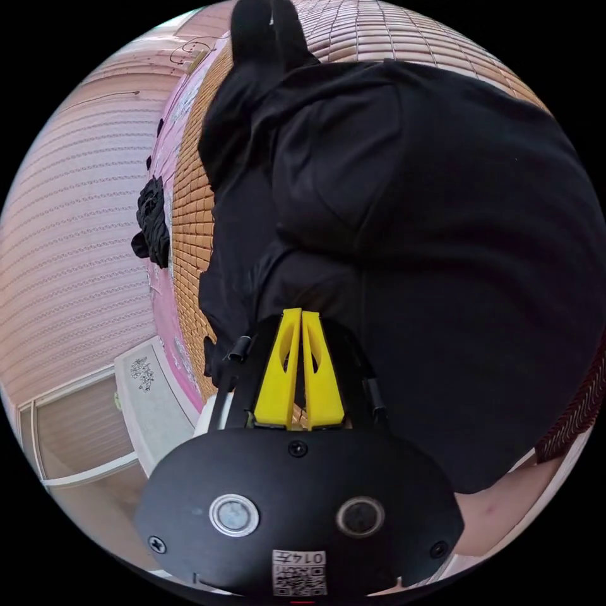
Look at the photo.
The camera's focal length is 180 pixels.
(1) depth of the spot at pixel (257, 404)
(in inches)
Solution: 2.5 in.
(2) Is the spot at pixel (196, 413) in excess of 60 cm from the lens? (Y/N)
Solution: Y.
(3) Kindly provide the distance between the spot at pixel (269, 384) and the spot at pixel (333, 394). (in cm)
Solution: 2.7 cm.
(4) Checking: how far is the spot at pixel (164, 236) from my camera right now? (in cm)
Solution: 49.8 cm.
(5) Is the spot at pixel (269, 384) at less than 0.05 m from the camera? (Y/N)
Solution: N.
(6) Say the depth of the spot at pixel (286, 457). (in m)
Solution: 0.042 m.
